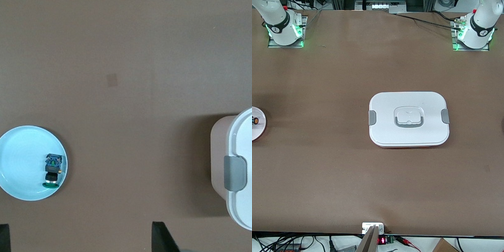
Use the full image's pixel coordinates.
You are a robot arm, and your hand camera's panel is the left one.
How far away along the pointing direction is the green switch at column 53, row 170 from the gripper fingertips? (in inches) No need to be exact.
roughly 16 in
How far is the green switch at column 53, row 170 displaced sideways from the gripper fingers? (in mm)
left: 93 mm
